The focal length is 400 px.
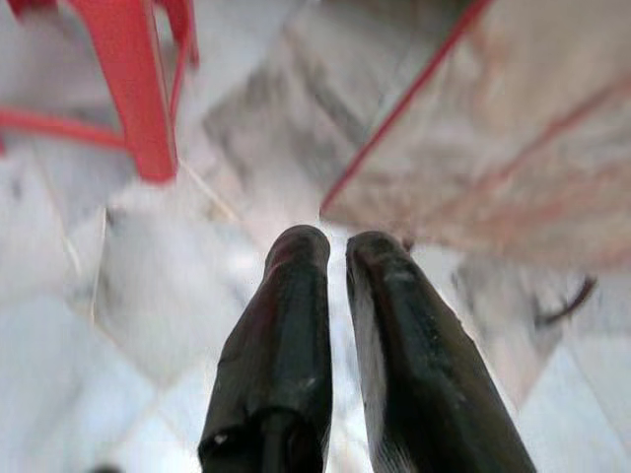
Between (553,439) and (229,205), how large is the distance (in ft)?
2.981

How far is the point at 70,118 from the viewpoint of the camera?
30.59 inches

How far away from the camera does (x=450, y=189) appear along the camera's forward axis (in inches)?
18.81

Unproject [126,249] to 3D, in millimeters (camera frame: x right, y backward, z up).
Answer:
(-351, -735, -32)

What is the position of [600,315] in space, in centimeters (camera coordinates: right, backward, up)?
(77.9, -106.0, -22.7)

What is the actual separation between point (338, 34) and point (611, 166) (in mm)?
825

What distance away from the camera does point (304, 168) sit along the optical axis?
903 millimetres

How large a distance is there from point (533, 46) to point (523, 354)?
86.0cm

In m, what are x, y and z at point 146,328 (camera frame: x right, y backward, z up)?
(-0.301, -0.706, -0.173)

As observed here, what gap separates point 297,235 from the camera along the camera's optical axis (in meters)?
0.092

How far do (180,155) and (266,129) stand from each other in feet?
0.662

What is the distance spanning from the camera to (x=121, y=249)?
0.732 metres

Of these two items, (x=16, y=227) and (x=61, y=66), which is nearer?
(x=16, y=227)

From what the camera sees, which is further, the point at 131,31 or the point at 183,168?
the point at 183,168

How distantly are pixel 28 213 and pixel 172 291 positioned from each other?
28.8 cm

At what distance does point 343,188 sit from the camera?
503mm

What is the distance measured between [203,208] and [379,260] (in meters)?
0.764

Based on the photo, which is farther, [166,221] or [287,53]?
[287,53]

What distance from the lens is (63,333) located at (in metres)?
0.665

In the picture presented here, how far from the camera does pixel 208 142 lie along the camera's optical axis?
0.849 m

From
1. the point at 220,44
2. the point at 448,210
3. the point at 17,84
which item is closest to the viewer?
the point at 448,210

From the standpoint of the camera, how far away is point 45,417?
2.051 feet

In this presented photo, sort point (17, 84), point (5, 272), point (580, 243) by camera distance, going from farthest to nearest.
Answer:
point (17, 84), point (5, 272), point (580, 243)
